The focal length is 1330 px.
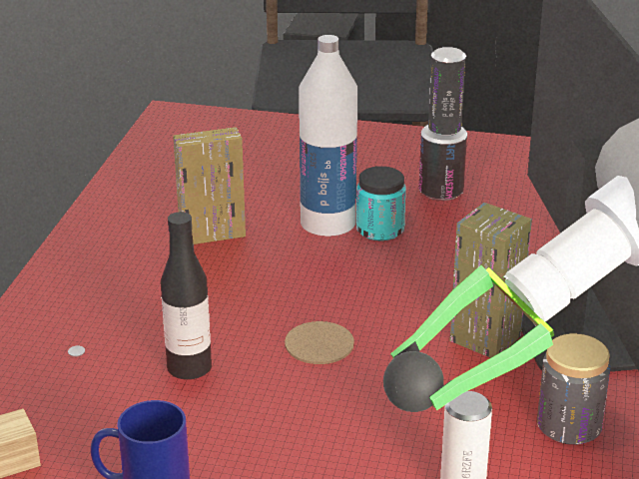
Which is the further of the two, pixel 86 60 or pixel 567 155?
pixel 86 60

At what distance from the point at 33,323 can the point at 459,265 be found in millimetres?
604

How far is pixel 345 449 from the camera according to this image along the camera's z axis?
5.374 ft

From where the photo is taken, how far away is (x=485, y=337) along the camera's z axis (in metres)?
1.787

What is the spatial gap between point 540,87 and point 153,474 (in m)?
0.842

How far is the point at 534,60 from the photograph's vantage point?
3607 millimetres

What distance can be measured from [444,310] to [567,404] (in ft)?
1.331

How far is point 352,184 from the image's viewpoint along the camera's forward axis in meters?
2.049

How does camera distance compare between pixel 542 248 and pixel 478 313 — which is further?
pixel 478 313

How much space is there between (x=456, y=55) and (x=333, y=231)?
33.2 cm

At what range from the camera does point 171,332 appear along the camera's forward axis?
1.727 metres

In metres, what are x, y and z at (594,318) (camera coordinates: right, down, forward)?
(0.385, 0.111, 1.860)

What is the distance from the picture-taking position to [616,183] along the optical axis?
49.93 inches

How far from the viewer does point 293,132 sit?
2377mm

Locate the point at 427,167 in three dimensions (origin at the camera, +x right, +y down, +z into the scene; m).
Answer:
(0.174, -0.117, 2.141)

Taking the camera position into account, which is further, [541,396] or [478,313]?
[478,313]

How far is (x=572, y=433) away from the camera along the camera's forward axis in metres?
1.628
